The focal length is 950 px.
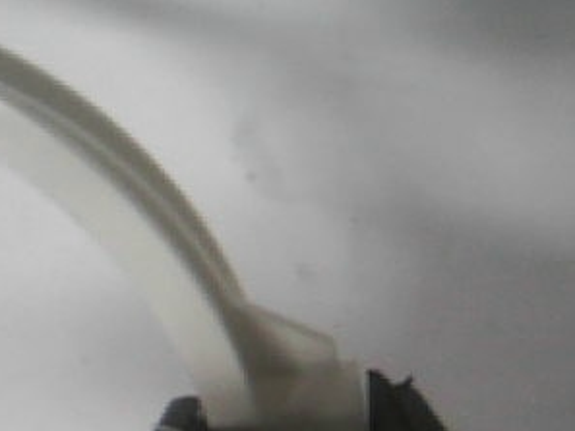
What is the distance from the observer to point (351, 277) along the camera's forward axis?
183 mm

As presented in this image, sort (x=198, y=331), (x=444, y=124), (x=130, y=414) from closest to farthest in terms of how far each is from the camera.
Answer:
(x=198, y=331) < (x=444, y=124) < (x=130, y=414)

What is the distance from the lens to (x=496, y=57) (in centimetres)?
17.0

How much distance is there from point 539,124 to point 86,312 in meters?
0.095

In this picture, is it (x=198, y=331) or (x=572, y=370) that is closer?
(x=198, y=331)

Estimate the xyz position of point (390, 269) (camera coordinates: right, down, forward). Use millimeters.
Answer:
(20, 10, 182)

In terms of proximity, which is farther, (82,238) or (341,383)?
(82,238)

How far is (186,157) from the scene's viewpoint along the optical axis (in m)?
0.182

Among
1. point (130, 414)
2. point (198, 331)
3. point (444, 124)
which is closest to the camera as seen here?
point (198, 331)

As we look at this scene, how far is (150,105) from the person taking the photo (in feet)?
0.593

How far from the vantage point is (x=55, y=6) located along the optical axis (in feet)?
0.587

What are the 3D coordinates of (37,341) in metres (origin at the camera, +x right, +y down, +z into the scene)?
(-0.051, 0.026, 0.195)

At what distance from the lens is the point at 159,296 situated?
10.5 cm

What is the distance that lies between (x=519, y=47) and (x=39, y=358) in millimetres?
112

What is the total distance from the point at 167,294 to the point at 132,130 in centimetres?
8.3

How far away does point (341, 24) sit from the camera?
0.173 m

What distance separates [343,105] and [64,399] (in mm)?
84

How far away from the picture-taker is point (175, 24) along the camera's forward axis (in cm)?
17.7

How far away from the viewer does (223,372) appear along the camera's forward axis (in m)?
0.107

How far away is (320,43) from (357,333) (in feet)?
0.185

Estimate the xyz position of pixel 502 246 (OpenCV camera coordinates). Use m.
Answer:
(0.040, 0.006, 0.178)

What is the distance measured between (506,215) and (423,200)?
1.5 centimetres

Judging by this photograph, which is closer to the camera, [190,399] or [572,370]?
[190,399]
